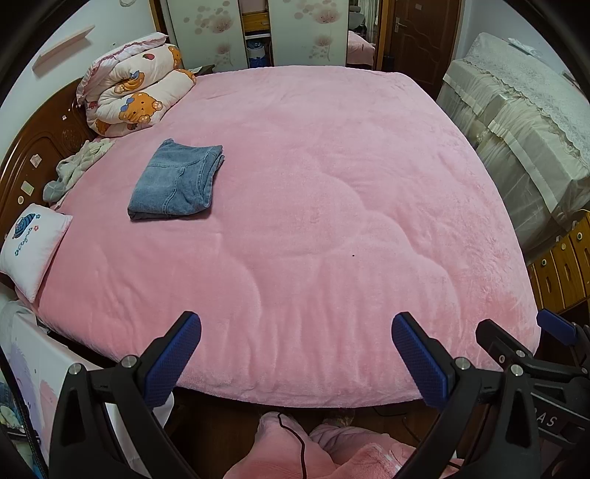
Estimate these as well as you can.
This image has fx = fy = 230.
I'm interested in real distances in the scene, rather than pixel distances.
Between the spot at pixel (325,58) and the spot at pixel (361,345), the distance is 234cm.
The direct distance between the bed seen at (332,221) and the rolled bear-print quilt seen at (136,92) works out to 126cm.
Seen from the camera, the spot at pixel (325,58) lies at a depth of 158cm.
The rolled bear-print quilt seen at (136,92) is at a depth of 79cm.
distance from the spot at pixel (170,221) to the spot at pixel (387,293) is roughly 57cm
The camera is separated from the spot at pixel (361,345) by 40cm.
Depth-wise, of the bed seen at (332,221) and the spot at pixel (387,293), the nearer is the spot at pixel (387,293).
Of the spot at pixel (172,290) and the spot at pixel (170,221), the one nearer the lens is the spot at pixel (172,290).
